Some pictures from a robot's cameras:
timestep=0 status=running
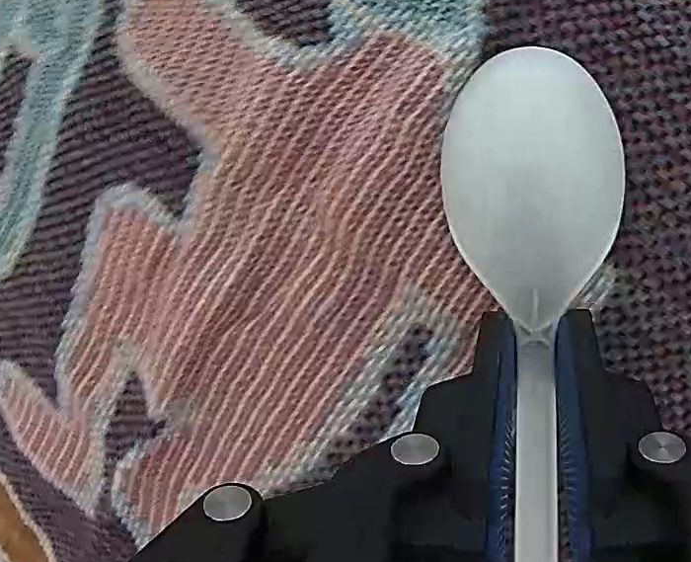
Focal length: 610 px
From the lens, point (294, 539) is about 7.3 cm away.
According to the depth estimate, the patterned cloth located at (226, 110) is 15.4 cm from the camera.
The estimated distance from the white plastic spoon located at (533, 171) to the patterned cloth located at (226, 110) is 8.5 cm.
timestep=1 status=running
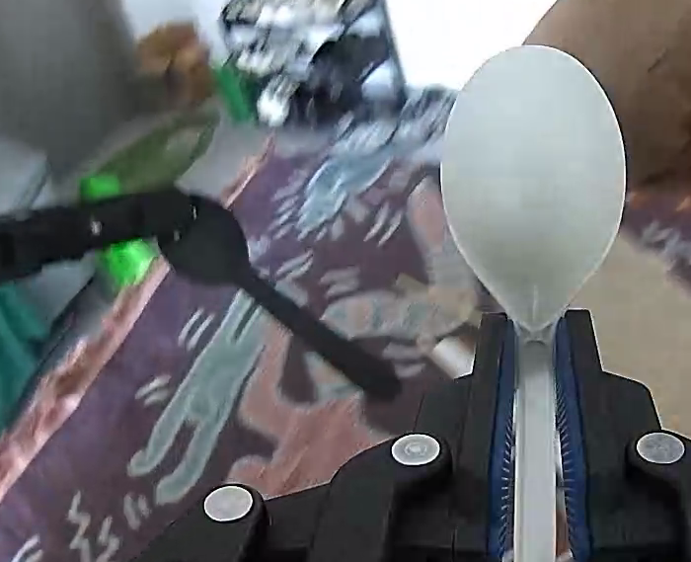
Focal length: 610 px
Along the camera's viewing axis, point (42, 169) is 158.1 cm out.
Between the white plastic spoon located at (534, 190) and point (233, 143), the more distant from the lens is point (233, 143).
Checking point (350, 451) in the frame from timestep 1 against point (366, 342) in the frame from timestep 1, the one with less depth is point (350, 451) in the frame from timestep 1.
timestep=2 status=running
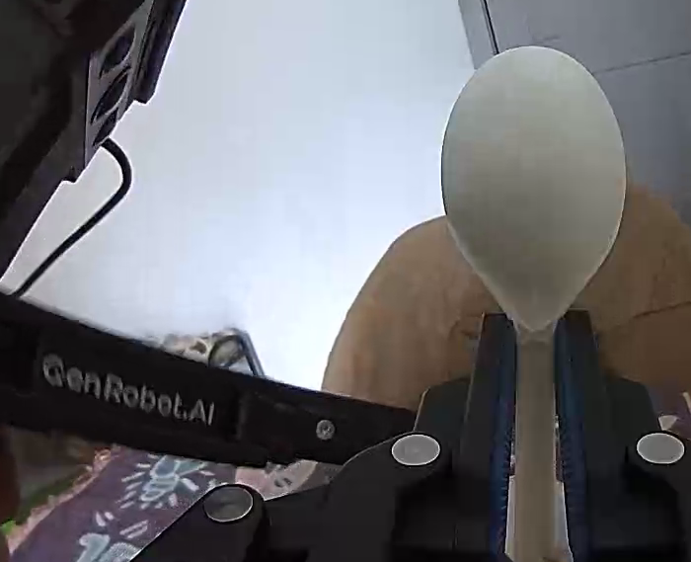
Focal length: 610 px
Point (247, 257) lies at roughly 205.3 cm from the camera.
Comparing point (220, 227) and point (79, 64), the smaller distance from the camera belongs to point (79, 64).
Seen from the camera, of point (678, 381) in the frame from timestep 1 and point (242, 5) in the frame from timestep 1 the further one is point (242, 5) in the frame from timestep 1.
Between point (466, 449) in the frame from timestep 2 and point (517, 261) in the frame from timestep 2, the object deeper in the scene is point (517, 261) in the frame from timestep 2.
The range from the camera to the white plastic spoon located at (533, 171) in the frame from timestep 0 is 10.7 cm.
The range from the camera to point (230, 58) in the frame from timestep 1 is 229.1 cm.
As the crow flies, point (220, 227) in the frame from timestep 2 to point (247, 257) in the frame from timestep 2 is 13.7 cm.
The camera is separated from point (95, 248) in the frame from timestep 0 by 17.6 cm.
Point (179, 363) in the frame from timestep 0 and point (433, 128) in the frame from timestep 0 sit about 9.6 cm from each other.
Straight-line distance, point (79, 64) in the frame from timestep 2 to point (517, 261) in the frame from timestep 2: 9.1 cm.
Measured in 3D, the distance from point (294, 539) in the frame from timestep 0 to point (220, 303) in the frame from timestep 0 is 9.4 cm.
